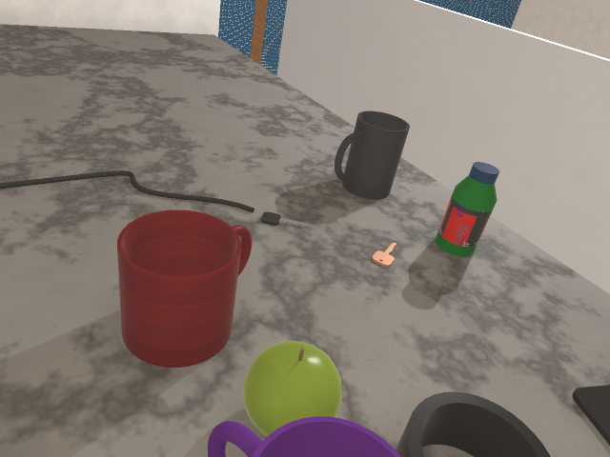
Give the depth of the key located at (384, 256) relative to the camera. 540 millimeters
Depth of the spot at (309, 406) from the viewer? 297 millimeters
For the bottle located at (468, 210) and the spot at (177, 217), whose distance to the camera is larger? the bottle located at (468, 210)
Can you tell how far the mug located at (372, 154) is from the camera? 624 millimeters
What depth would a depth sensor at the camera report for the spot at (486, 403)? 327 millimeters
Depth ordering question: the spot at (159, 348) in front of the spot at (310, 147) relative to the camera? yes
